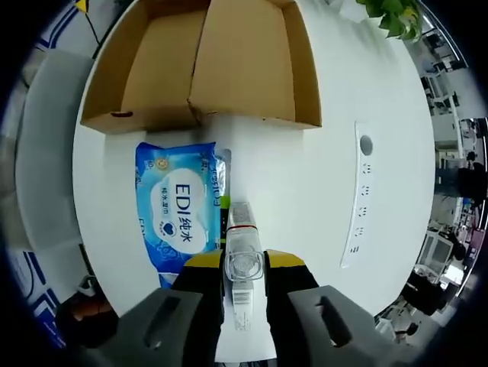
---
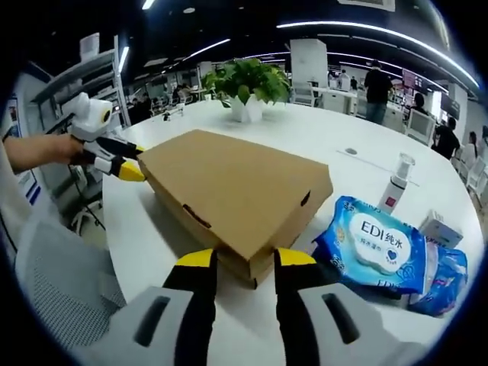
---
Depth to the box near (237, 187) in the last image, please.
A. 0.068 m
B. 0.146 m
B
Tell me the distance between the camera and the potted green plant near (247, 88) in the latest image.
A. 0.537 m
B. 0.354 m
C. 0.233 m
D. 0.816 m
A
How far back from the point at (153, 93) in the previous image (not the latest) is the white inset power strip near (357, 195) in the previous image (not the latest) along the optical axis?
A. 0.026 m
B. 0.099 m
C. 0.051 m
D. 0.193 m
C
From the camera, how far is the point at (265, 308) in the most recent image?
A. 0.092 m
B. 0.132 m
B
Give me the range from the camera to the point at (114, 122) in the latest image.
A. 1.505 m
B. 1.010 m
A
